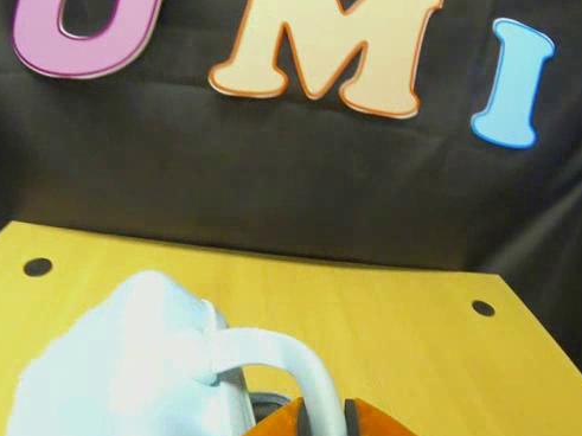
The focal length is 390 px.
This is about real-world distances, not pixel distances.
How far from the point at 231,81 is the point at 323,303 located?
0.438 meters

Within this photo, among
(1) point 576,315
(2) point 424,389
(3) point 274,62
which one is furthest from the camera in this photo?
(1) point 576,315

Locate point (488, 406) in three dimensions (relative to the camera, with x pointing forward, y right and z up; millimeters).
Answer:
(438, 286, -316)

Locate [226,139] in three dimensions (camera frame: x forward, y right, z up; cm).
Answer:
(61.7, -10.8, 15.0)

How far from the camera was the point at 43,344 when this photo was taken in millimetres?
409

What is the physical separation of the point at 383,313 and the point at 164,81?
57.1 centimetres

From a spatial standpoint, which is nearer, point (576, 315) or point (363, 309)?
point (363, 309)

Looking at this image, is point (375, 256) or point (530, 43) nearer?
point (530, 43)

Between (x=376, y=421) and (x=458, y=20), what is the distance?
26.78 inches

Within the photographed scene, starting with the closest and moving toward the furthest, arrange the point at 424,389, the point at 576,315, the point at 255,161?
the point at 424,389 → the point at 255,161 → the point at 576,315

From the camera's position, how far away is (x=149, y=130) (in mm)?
592

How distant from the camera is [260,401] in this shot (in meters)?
0.333

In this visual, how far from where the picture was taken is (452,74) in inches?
22.93

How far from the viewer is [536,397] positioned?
0.456m

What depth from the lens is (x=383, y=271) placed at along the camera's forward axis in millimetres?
748

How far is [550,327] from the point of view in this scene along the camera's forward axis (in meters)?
0.806

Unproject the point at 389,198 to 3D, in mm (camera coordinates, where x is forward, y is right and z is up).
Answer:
(716, 190, 45)

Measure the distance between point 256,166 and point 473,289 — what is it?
54.1cm

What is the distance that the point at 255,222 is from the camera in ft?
2.356

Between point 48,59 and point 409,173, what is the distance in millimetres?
697

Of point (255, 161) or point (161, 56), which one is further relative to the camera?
point (255, 161)

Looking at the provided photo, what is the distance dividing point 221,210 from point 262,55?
32.2 cm

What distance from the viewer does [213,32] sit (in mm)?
513
